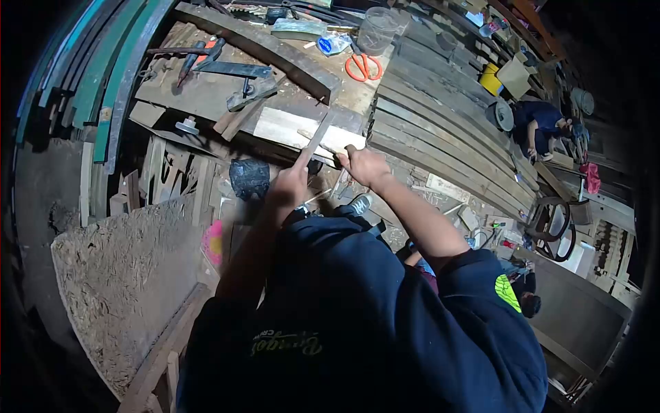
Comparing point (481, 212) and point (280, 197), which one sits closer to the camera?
point (280, 197)

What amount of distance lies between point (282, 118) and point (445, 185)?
138.9cm

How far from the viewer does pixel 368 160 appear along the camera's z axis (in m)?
0.459

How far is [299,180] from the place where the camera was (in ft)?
1.487

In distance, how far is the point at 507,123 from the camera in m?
1.223

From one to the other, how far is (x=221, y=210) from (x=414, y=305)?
1308mm

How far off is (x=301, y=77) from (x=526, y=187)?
224.3 cm

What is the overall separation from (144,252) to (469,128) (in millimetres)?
2256

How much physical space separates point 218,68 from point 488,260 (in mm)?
788

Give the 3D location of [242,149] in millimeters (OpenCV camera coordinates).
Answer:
(-527, -386, 1207)

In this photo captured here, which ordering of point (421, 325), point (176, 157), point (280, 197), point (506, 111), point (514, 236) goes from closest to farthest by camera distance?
point (421, 325) → point (280, 197) → point (176, 157) → point (506, 111) → point (514, 236)

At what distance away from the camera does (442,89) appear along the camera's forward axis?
52.56 inches

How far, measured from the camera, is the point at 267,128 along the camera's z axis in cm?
50.4

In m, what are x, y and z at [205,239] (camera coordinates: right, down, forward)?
(-0.824, 0.189, 1.250)

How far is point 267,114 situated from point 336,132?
0.190m

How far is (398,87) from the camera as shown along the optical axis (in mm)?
1290

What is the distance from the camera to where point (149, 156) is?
93.2 cm

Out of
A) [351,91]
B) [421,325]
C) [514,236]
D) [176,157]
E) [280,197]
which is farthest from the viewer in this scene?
[514,236]

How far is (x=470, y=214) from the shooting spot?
1.503 meters

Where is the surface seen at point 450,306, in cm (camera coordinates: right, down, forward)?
(15.9, 12.3, 22.0)

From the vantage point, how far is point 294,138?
1.697 feet

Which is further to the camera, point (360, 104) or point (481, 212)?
point (481, 212)

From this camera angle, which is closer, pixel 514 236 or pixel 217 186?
pixel 217 186
